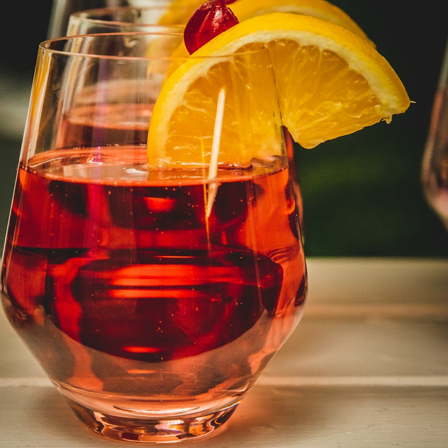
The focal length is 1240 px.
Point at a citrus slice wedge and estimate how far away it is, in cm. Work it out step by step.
Position in the image: (302, 88)
Endpoints: (151, 117), (391, 67)
Apparent span = sqrt((391 - 151)**2 + (117 - 67)**2) = 245 px
Real span ~ 7.1 cm
Distance from the camera = focal length * real span / apparent span = 1240 * 7.1 / 245 = 35.9 cm
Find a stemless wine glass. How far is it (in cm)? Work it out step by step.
Position in the image: (147, 246)
Endpoints: (109, 35), (182, 438)
Apparent span = sqrt((182 - 109)**2 + (438 - 35)**2) = 410 px
Real span ~ 11.5 cm
Distance from the camera = focal length * real span / apparent span = 1240 * 11.5 / 410 = 34.8 cm
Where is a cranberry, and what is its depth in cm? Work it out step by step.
Position in the image: (208, 24)
Endpoints: (185, 42), (228, 7)
Apparent span = sqrt((228 - 185)**2 + (42 - 7)**2) = 55 px
Real span ~ 1.6 cm
Distance from the camera = focal length * real span / apparent span = 1240 * 1.6 / 55 = 36.1 cm
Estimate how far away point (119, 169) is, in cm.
35.1
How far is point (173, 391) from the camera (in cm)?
34.9
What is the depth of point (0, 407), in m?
0.39
